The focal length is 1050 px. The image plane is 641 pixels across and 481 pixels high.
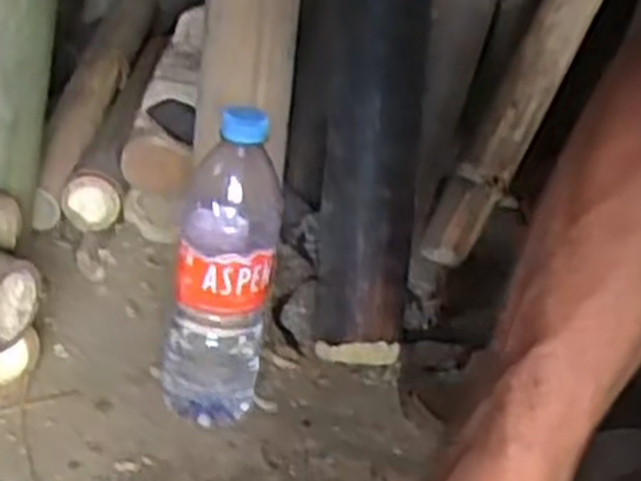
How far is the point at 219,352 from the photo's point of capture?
74.2cm

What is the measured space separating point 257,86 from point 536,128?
0.29 meters

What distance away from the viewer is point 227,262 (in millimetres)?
684

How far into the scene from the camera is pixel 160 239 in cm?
96.0

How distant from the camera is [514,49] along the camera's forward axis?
3.364 ft

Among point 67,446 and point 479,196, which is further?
point 479,196

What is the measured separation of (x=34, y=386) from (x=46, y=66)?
0.813 ft

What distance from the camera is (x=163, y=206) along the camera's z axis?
36.03 inches

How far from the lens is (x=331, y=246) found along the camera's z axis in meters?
0.79

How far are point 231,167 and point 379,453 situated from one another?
0.23 metres

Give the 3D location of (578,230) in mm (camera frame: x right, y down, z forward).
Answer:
(90, -3, 376)

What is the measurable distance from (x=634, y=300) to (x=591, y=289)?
0.047 feet

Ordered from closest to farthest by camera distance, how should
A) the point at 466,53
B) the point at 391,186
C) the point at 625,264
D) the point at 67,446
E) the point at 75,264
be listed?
the point at 625,264, the point at 67,446, the point at 391,186, the point at 75,264, the point at 466,53

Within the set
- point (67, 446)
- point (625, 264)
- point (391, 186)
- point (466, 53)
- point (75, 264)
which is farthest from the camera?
point (466, 53)

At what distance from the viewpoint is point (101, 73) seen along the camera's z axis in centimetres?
98.6

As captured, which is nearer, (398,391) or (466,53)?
(398,391)

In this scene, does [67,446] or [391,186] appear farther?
[391,186]

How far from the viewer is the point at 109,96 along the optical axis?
97.3 cm

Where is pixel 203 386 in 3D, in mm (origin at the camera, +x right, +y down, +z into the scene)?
(-84, 104, 742)

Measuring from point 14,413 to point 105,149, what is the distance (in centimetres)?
28.1

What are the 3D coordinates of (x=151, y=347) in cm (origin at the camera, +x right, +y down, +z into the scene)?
(-13.5, 8.6, 82.7)

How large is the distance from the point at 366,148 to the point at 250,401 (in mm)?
210

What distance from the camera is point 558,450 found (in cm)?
35.5
